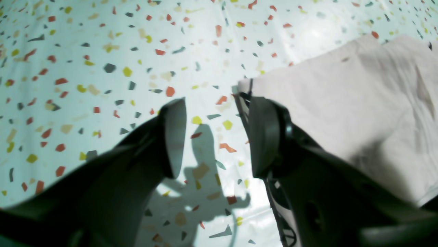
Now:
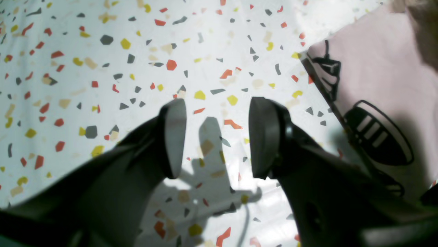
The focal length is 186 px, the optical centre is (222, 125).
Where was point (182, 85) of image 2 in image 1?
hidden
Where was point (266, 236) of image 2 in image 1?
out of view
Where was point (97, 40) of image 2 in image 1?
[101, 69]
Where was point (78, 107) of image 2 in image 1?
[80, 132]
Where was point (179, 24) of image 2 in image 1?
[177, 53]
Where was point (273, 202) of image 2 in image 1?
[267, 223]
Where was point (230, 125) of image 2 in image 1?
[225, 149]
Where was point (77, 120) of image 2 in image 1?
[79, 145]
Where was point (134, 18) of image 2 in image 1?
[137, 48]
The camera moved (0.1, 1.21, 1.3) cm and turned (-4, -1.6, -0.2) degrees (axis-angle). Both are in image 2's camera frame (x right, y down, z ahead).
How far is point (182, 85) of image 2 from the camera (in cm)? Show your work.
Match in image 1: hidden, so can't triangulate
Depth ≈ 21.0 cm
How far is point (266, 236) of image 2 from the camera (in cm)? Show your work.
Match in image 1: out of view, so can't triangulate
Depth ≈ 17.8 cm
